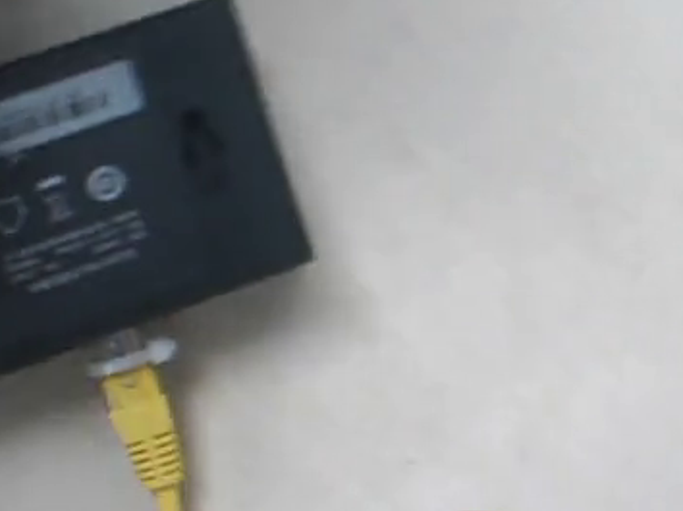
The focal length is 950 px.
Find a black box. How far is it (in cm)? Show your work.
Position in the image: (45, 203)
Edge pixels: (6, 66), (97, 338)
Size in pixels = √((97 − 6)² + (338 − 66)²) = 287 px
Physical size ≈ 5.4 cm
Distance from the camera = focal length × physical size ÷ size in pixels = 950 × 5.4 ÷ 287 = 17.9 cm
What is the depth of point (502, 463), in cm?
21.3
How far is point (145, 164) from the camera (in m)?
0.18
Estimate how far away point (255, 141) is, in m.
0.18
